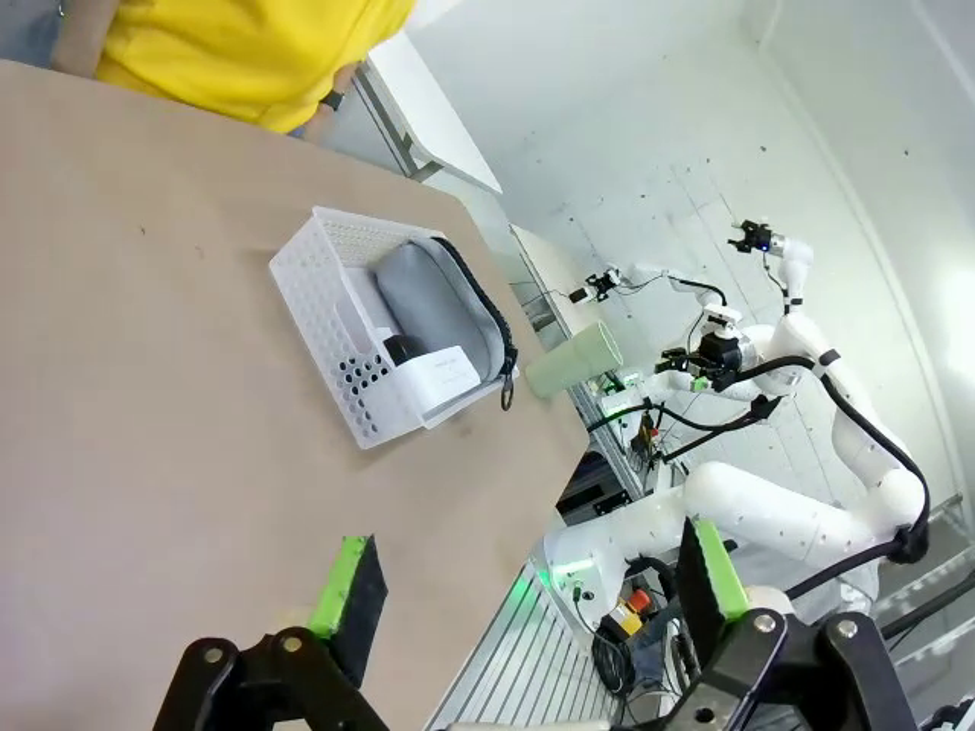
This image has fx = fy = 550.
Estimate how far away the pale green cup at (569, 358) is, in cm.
96.6
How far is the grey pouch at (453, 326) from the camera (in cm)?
62.9
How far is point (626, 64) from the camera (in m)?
2.978
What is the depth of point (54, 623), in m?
0.185
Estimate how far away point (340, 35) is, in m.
0.554
